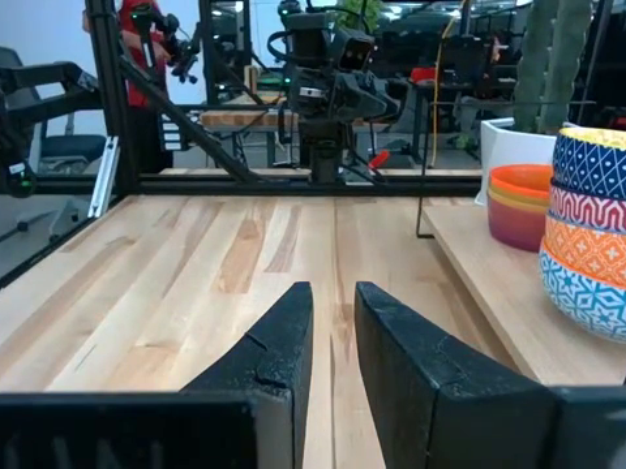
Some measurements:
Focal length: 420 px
Can you tell me whether the surface at x=134, y=209 or the surface at x=295, y=388 is closer to the camera?
The surface at x=295, y=388.
So which is further, the surface at x=29, y=399 or the surface at x=622, y=120?
The surface at x=622, y=120.
does the surface at x=395, y=420 exceed 5 cm in distance from the camera
Answer yes or no.
Yes.
From the camera, how far is the surface at x=253, y=206? I need it in centimetres.
Around 70.9 cm.
Can you tell how far the surface at x=401, y=270 is from the camera? I need it in centimetres.
Around 50.1 cm.
